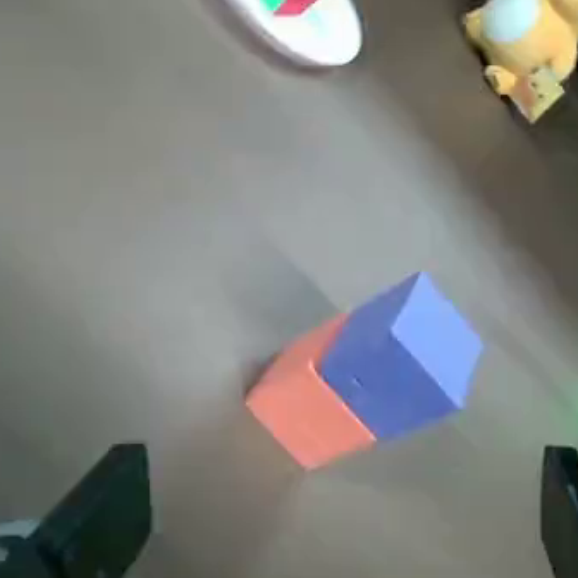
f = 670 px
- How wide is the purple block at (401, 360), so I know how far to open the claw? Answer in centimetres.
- about 8.3 cm
